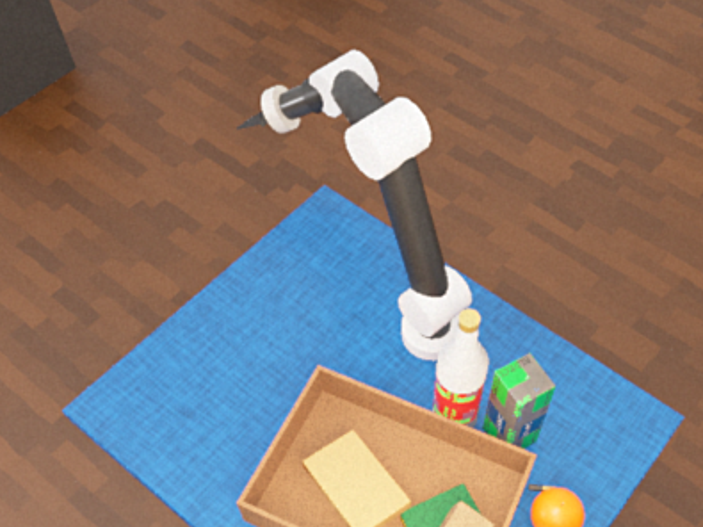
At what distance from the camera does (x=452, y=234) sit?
97.90 inches

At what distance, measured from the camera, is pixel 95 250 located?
249.4 centimetres

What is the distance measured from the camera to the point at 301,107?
5.081 ft

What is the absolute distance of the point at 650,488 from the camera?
198.7cm

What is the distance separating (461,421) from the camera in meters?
1.322

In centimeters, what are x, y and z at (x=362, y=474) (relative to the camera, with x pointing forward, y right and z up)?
(128.6, 1.6, -32.7)

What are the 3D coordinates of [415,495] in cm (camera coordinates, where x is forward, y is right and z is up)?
(130.5, 10.1, -36.8)

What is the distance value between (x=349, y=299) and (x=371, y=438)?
0.928 feet

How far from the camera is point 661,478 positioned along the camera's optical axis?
200.3cm

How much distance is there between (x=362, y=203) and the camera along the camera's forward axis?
256.8 centimetres

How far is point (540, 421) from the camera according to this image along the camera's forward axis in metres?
1.282

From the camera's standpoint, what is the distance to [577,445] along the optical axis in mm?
1347

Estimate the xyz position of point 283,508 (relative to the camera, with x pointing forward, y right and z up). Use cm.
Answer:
(130.2, -10.6, -38.3)
